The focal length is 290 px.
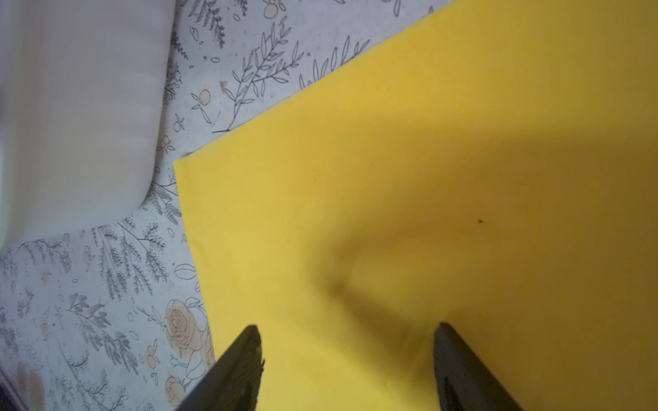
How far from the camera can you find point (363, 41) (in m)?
0.103

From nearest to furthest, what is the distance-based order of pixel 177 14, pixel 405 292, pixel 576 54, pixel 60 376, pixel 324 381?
pixel 576 54 < pixel 405 292 < pixel 324 381 < pixel 177 14 < pixel 60 376

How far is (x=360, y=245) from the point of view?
0.110 metres

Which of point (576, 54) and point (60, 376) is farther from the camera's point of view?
point (60, 376)

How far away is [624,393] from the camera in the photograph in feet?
0.242

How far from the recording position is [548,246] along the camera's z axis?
0.078 meters

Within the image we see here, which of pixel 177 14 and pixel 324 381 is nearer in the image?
pixel 324 381

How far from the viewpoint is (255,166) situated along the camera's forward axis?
135 millimetres

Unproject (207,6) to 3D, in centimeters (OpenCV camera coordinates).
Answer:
(-6.3, -9.8, 14.6)

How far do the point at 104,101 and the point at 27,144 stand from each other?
0.114 ft

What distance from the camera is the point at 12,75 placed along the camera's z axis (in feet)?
0.386

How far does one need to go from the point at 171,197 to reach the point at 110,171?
0.034 m

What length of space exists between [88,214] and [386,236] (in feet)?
0.550

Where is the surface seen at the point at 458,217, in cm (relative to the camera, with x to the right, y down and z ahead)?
(4.2, 0.3, 9.0)

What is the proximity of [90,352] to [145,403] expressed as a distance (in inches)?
3.04

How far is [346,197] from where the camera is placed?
111 mm

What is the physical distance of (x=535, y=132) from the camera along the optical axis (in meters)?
0.077

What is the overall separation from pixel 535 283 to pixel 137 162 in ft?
0.669

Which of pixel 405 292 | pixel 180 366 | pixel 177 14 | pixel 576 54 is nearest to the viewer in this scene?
pixel 576 54

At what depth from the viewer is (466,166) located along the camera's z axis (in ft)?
0.285

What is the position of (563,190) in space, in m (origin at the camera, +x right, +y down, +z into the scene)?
(0.065, -0.004, 0.075)
